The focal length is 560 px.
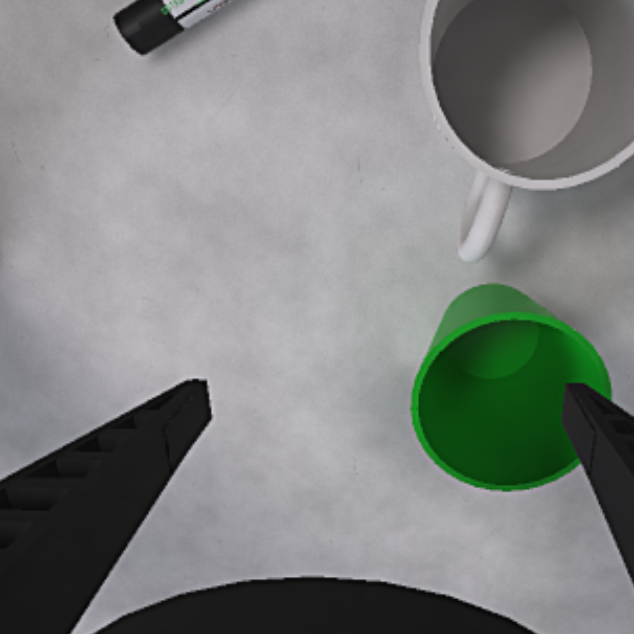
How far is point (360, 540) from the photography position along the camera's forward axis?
35.7 cm

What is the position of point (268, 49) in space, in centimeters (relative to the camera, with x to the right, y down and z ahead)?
(-1.9, -12.4, 27.8)

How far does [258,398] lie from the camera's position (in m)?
0.338

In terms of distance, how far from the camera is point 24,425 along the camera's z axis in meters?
0.376

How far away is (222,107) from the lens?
291 mm

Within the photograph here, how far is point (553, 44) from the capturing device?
24.6 centimetres

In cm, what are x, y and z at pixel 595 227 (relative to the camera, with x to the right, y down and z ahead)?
(14.3, -4.6, 26.8)

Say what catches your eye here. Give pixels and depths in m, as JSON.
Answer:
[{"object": "mug", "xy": [551, 47], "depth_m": 0.246}, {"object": "cup", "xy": [501, 390], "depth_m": 0.288}]

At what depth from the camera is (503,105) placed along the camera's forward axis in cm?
25.8

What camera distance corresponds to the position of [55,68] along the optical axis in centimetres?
30.3

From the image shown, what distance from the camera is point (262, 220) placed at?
0.304 metres
